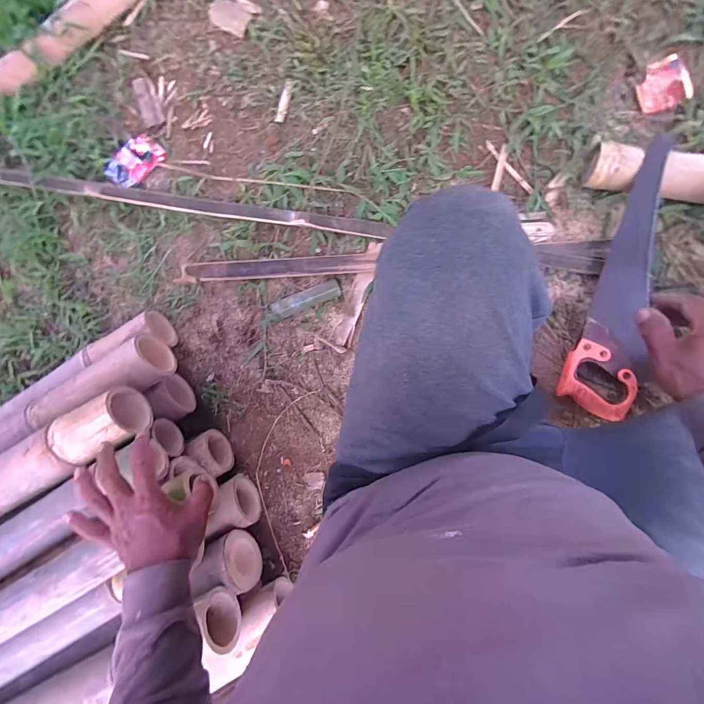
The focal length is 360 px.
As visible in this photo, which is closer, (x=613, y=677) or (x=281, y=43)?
(x=613, y=677)

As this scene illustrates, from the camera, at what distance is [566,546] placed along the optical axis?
0.23 meters

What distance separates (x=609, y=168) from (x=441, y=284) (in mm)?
580

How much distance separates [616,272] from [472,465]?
514mm

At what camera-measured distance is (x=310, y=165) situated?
0.71 meters

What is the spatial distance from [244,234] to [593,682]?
74.8 centimetres

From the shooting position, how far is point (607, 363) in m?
0.61

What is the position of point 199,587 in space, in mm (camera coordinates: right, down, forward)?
(-232, 358, 543)

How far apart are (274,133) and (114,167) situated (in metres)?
0.35

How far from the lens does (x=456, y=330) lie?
0.26 metres

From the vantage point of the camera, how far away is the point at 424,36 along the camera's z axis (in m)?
0.69

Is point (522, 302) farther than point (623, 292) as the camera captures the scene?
No

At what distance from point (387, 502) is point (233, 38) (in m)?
0.97

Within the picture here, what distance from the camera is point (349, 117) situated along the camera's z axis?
718mm

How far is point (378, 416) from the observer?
341 mm

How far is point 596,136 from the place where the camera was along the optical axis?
0.66m

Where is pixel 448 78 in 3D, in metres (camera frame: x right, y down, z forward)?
(0.186, -0.526, 0.687)

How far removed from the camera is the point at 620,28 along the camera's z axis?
660 millimetres

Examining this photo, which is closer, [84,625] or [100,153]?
[84,625]

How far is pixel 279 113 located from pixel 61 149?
49.7 cm

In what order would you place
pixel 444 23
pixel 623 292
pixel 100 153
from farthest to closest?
pixel 100 153
pixel 444 23
pixel 623 292

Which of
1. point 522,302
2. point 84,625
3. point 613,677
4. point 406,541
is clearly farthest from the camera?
point 84,625

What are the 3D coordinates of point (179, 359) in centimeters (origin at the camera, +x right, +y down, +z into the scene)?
(-34.7, 1.5, 72.0)
